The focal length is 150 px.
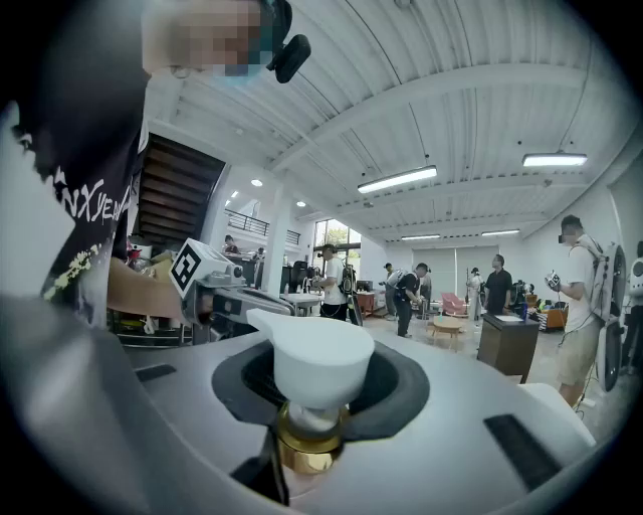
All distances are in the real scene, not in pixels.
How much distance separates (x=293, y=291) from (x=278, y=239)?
1.064 m

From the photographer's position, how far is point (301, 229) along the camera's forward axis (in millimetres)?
6495

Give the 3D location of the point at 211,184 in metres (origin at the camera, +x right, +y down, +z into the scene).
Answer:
(-2.055, -1.247, 2.267)

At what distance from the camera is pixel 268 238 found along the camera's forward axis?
2.425 meters

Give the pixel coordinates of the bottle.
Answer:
(312, 365)

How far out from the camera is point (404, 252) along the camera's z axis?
17.351ft

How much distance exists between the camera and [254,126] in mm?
1548

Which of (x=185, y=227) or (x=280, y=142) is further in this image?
(x=185, y=227)

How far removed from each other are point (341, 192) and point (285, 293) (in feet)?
7.619

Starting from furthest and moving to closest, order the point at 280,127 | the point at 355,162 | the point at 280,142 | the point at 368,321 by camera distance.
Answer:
the point at 368,321 → the point at 355,162 → the point at 280,142 → the point at 280,127

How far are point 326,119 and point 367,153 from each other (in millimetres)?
794

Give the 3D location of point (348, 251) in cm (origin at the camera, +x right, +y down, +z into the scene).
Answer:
(100.5, -1.8, 603.6)

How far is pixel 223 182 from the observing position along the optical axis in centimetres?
203.2

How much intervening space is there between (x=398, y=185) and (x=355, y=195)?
948mm

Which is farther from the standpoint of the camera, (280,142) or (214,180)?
(214,180)

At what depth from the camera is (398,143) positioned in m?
1.643

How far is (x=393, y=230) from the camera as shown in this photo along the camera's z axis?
4724mm

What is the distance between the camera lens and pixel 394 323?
385.0 centimetres
